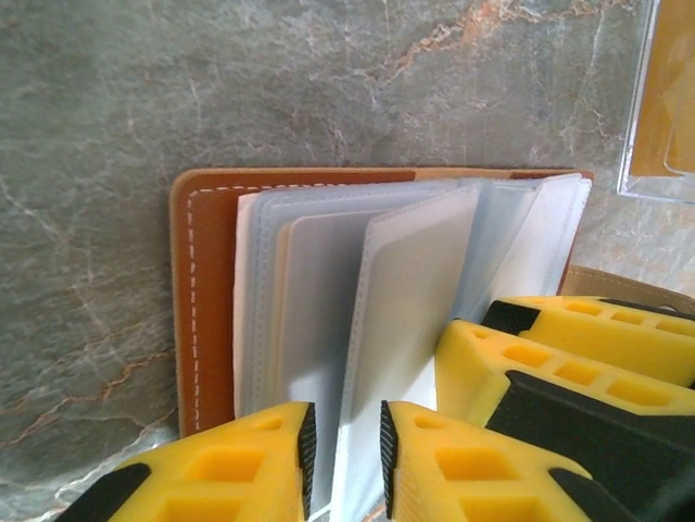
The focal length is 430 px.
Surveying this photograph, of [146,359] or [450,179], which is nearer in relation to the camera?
[146,359]

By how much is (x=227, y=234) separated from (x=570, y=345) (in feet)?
0.36

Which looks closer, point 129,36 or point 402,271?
point 129,36

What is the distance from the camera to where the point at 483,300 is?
0.469 ft

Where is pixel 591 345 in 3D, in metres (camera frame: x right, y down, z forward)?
(0.074, 0.025, 0.126)

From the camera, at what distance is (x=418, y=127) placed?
10.7cm

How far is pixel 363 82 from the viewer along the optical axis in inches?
3.62

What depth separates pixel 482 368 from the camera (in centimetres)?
10.1

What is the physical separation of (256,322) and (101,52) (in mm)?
52

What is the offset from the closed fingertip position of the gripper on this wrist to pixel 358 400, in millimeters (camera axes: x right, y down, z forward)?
(3, 0, 13)

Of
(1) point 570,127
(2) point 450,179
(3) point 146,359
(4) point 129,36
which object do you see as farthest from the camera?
(1) point 570,127

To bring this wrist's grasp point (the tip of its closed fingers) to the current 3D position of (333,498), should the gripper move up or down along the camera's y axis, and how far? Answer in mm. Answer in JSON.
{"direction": "down", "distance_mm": 31}

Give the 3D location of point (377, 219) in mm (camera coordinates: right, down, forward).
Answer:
(7, -9, 91)

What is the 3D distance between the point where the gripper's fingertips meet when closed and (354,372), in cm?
1.1

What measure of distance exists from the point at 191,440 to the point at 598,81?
0.560 feet

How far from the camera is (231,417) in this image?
9.6 centimetres

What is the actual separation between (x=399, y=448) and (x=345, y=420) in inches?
1.22

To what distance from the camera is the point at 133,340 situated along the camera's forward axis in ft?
0.27

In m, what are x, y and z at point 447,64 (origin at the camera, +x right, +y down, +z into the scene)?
(0.026, -0.049, 0.105)

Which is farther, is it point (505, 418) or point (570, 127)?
point (570, 127)

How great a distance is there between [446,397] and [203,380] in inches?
2.59

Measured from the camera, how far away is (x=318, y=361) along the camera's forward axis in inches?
3.87

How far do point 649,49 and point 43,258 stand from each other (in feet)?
0.68

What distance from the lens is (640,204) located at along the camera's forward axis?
0.725 ft

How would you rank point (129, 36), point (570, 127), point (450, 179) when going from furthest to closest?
point (570, 127) > point (450, 179) > point (129, 36)

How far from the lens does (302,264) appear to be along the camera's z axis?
0.09m

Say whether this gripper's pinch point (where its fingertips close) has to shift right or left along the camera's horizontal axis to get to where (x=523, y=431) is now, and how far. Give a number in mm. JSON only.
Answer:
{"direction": "right", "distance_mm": 38}
